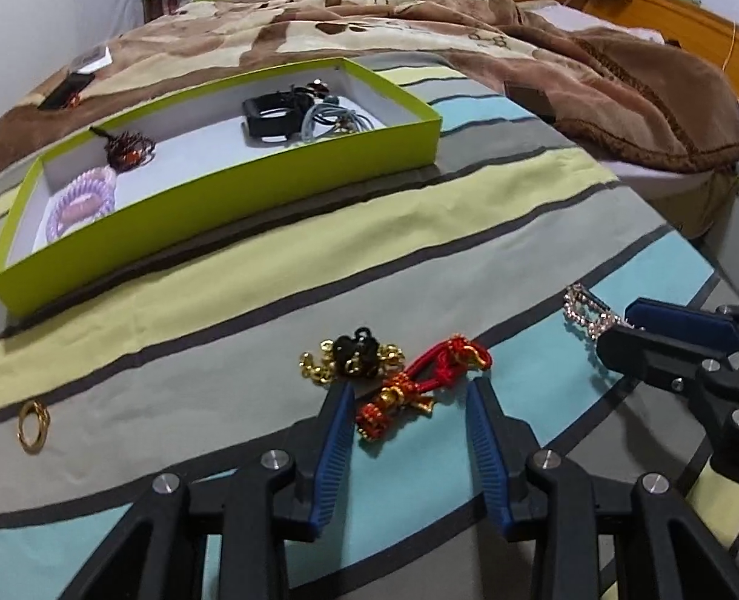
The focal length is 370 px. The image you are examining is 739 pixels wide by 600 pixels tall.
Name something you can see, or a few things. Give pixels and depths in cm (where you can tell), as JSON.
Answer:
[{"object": "purple coil band", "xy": [84, 198]}, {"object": "gold ring", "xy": [33, 422]}, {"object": "brown blanket", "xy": [475, 34], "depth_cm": 74.1}, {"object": "green tray", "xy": [317, 161], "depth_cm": 18.0}, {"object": "black watch", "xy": [272, 116], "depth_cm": 23.1}]

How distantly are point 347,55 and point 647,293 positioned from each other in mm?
623

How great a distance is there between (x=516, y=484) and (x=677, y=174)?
68.7cm

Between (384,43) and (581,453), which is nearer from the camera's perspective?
(581,453)

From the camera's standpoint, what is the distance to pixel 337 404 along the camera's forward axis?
0.341ft

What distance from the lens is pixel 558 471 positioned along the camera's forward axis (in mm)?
68

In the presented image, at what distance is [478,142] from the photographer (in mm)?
239

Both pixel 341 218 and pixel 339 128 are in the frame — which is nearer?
pixel 341 218

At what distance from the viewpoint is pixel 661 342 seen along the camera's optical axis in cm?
10.0

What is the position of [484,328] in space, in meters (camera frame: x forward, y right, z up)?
(0.146, 0.047, -0.012)

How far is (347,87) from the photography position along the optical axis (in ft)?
0.926

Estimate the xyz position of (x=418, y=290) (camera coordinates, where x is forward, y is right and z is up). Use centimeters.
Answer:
(15.8, 2.1, 0.4)

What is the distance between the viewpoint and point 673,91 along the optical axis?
48.1 centimetres

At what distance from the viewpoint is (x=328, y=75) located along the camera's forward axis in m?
0.280

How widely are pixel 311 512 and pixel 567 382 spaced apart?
0.361ft

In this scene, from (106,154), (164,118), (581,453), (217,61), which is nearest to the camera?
(581,453)

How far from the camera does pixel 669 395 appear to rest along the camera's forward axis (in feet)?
0.399

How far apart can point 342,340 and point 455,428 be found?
50 mm
